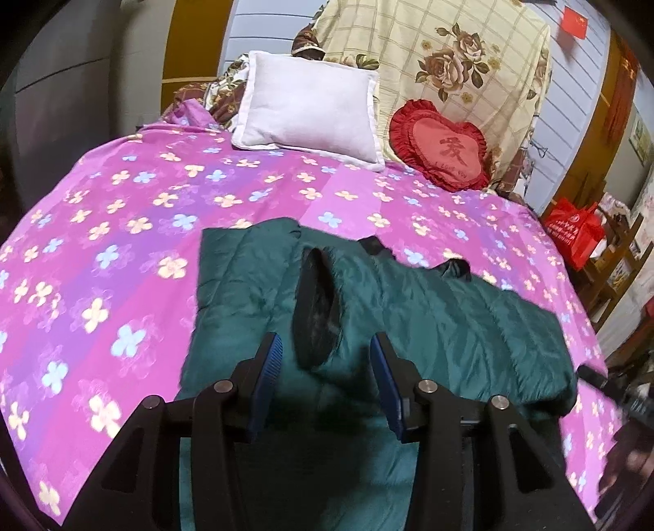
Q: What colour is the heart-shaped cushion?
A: The heart-shaped cushion is red.
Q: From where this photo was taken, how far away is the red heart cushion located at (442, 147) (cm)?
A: About 75.0 centimeters.
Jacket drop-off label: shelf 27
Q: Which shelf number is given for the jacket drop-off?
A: The jacket drop-off is shelf 27.
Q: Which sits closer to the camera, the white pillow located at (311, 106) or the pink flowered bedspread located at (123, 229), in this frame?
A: The pink flowered bedspread.
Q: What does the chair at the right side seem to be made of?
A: Brown wood
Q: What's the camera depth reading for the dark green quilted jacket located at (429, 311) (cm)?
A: About 19.2 centimeters.
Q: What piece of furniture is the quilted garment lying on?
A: It is lying on a bed.
